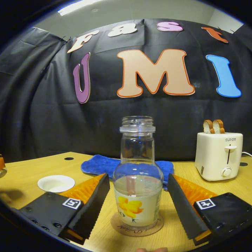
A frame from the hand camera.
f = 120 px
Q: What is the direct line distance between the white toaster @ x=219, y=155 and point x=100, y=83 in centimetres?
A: About 75.0 cm
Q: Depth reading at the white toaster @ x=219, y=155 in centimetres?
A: About 26.3 cm
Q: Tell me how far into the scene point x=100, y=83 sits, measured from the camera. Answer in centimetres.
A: About 65.4 cm
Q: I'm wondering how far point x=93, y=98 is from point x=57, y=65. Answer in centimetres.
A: About 80.1 cm
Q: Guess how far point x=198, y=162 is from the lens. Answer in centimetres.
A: About 42.0 cm
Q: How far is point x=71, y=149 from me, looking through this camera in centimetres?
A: About 79.2 cm
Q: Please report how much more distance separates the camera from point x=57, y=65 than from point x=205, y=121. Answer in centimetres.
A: About 44.2 cm
